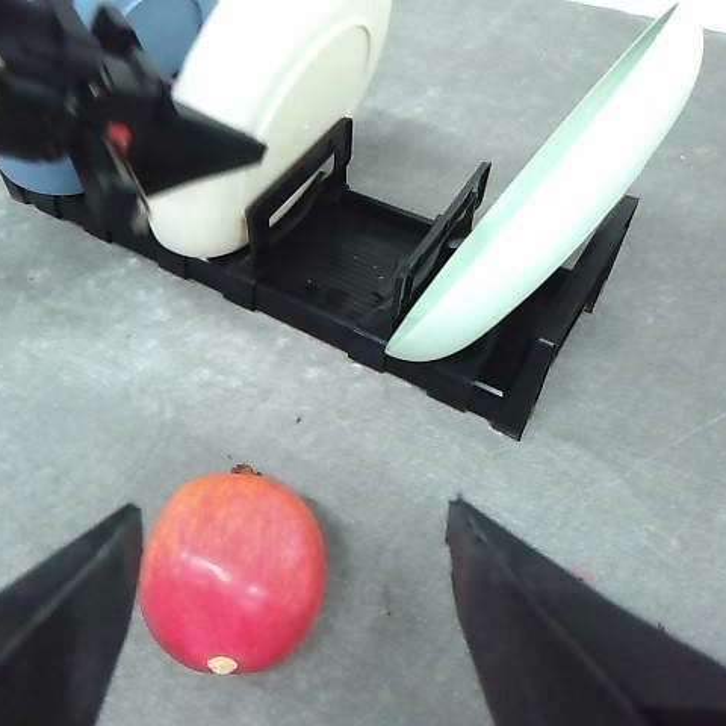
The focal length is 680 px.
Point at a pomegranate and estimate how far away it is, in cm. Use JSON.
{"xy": [233, 567], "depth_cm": 25.8}
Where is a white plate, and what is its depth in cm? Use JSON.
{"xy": [283, 89], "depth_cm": 31.8}
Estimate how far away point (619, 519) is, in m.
0.334
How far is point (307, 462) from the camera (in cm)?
36.2
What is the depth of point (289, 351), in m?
0.409
